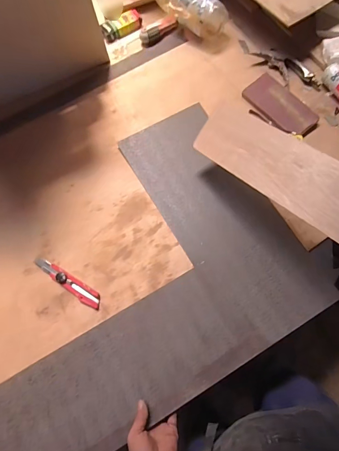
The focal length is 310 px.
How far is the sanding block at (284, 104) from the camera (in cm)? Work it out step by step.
Edges: (251, 83), (309, 132)
Real span parallel to the image plane ~ 19.1 cm
Span in the image = sqrt((309 - 251)**2 + (132 - 83)**2) = 76 px
Distance = focal length * real span / span in the image = 310 * 19.1 / 76 = 77.9 cm
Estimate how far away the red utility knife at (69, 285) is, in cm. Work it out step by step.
Edges: (35, 260), (100, 304)
Real span parallel to the image plane ~ 16.7 cm
Span in the image = sqrt((100 - 35)**2 + (304 - 260)**2) = 78 px
Distance = focal length * real span / span in the image = 310 * 16.7 / 78 = 66.4 cm
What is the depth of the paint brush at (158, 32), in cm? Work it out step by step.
Edges: (140, 41), (177, 21)
Real span parallel to the image plane ~ 11.2 cm
Span in the image = sqrt((177 - 140)**2 + (41 - 21)**2) = 42 px
Distance = focal length * real span / span in the image = 310 * 11.2 / 42 = 82.7 cm
